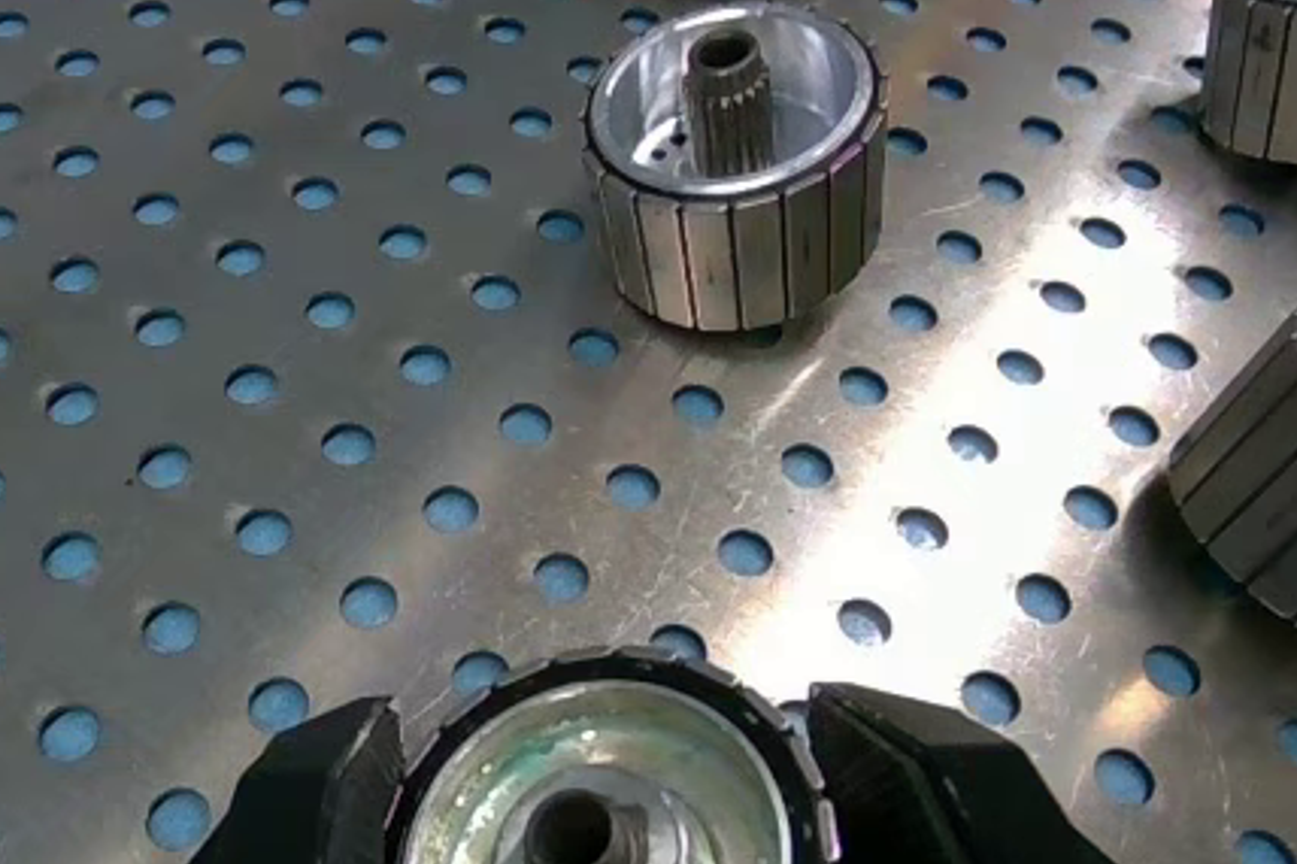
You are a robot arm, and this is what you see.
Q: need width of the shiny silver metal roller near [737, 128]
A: The real-world width of the shiny silver metal roller near [737, 128] is close to 3.7 cm.
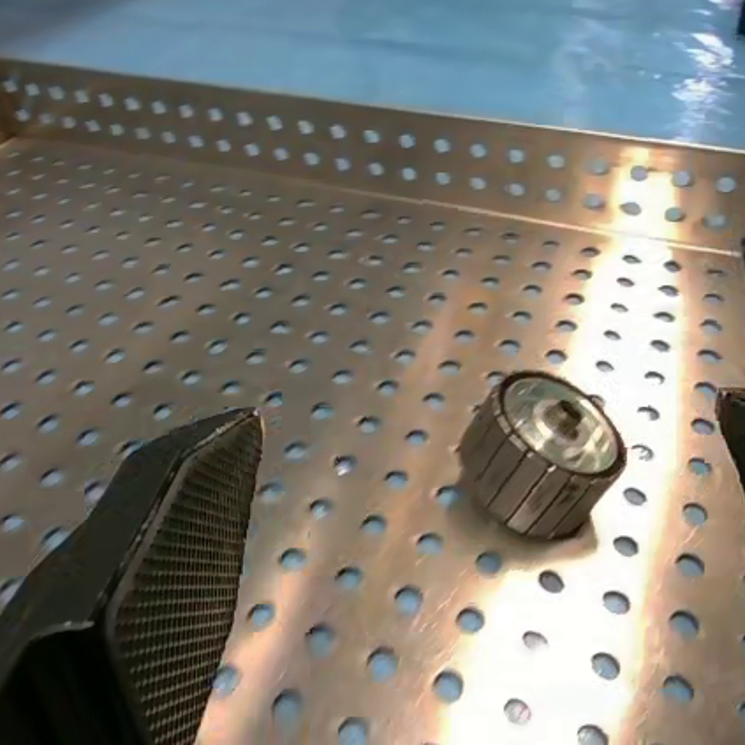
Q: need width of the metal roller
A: The real-world width of the metal roller is close to 3.9 cm.
